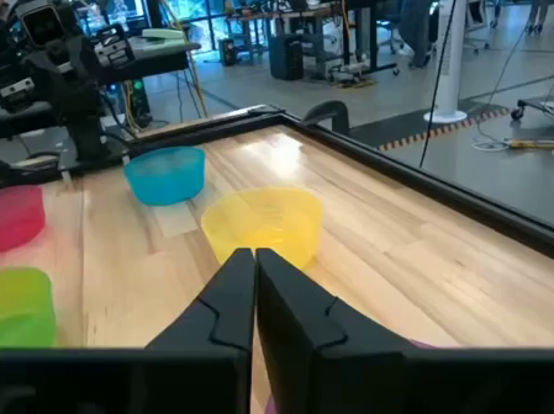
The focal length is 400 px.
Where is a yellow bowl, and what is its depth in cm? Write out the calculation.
Position in the image: (268, 217)
Opposite edges: (201, 222), (319, 229)
Apparent size = √((319 − 201)² + (229 − 222)²) = 118 px
Real size ≈ 12.2 cm
Depth = focal length × real size / apparent size = 400 × 12.2 / 118 = 41.4 cm
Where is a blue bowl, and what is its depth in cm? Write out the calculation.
Position in the image: (164, 173)
Opposite edges: (131, 185), (203, 167)
Apparent size = √((203 − 131)² + (185 − 167)²) = 74 px
Real size ≈ 10.0 cm
Depth = focal length × real size / apparent size = 400 × 10.0 / 74 = 54.1 cm
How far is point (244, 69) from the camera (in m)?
5.352
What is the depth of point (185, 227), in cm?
48.3
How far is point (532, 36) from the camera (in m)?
4.277
